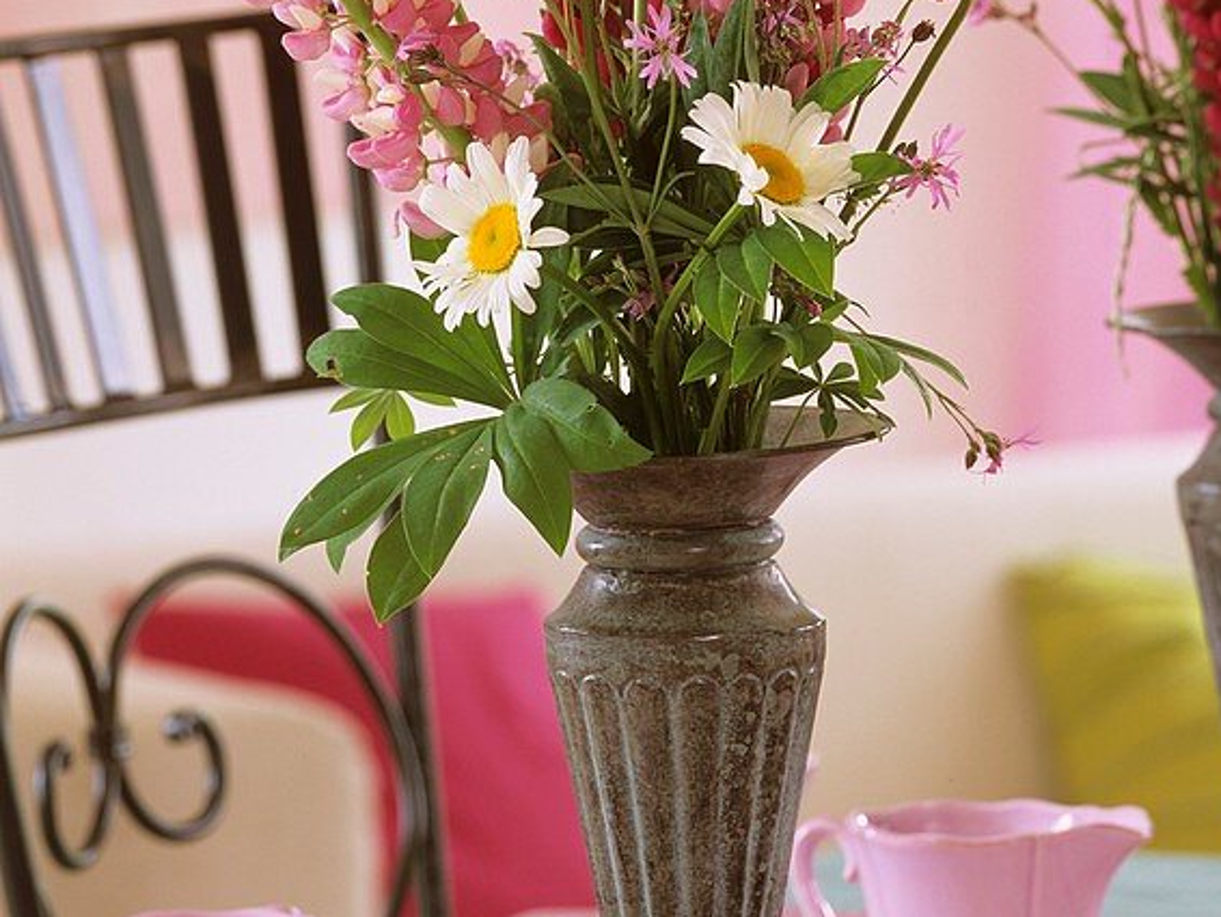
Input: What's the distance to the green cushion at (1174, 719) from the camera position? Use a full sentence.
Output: The distance from the camera to the green cushion at (1174, 719) is 3.48m.
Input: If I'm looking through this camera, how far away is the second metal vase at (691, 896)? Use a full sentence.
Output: From the viewpoint of this photo, the second metal vase at (691, 896) is 1.63m away.
